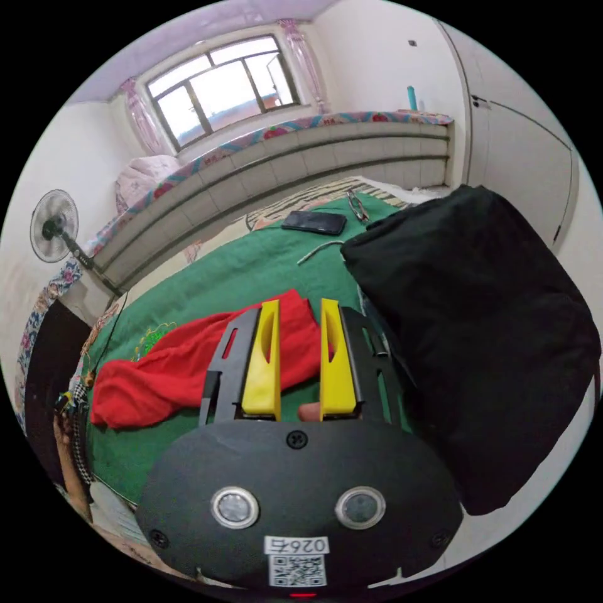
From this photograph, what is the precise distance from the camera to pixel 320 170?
110.4cm

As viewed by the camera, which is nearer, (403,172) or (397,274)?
(397,274)

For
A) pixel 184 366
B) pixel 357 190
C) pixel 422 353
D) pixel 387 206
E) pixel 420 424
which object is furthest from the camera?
pixel 357 190

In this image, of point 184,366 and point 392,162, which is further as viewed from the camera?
point 392,162

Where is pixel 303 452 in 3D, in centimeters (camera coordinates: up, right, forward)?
(-4.3, 0.0, 4.0)

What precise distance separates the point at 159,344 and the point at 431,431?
2.004 feet

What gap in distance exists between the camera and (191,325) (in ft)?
1.237

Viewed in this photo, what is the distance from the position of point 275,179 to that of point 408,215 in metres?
1.200

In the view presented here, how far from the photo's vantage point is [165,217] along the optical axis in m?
0.985

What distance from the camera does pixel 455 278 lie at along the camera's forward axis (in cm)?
14.8

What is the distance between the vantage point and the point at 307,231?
0.499 m

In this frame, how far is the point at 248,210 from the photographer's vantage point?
3.943ft

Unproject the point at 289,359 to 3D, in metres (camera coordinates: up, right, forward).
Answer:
(-0.091, -0.023, 0.278)

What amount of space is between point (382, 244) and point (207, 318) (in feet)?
1.256

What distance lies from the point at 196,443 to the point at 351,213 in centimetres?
59.1

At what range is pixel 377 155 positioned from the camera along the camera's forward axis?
3.516 feet

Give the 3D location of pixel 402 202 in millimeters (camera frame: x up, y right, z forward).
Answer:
(341, 336, 482)

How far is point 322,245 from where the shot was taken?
0.443 metres

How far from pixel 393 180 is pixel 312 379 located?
1.796 m

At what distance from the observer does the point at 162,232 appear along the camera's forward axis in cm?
105.7

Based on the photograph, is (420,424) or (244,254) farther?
(244,254)

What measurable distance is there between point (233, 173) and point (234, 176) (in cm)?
2.4

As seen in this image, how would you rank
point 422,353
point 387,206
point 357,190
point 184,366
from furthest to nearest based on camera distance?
point 357,190 → point 387,206 → point 184,366 → point 422,353
